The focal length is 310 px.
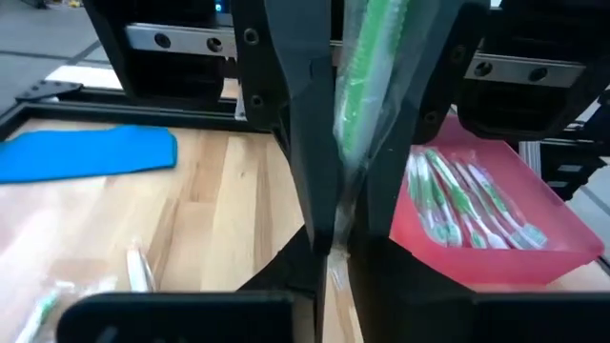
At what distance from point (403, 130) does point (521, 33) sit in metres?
0.076

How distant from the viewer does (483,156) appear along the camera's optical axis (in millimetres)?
462

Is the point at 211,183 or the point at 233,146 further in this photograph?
the point at 233,146

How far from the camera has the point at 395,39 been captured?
7.5 cm

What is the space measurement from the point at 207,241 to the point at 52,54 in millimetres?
3035

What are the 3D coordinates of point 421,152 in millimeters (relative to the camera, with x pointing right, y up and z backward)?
(169, 32, -456)

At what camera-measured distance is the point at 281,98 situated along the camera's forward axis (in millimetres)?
114

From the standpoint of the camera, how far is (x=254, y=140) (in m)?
0.456

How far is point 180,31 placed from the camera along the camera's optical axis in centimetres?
11.3

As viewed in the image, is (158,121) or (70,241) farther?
(158,121)

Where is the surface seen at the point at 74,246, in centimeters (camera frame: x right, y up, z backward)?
(-21.7, -6.7, -28.5)

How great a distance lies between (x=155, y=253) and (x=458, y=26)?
0.984ft

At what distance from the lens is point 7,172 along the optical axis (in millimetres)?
337

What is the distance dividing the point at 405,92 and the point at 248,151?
1.220 feet

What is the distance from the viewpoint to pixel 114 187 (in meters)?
0.348

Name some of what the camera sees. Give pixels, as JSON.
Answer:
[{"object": "clear wrapper", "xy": [367, 87]}]

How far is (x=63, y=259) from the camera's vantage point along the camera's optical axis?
0.898 ft

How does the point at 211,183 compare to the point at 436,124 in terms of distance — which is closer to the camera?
the point at 436,124
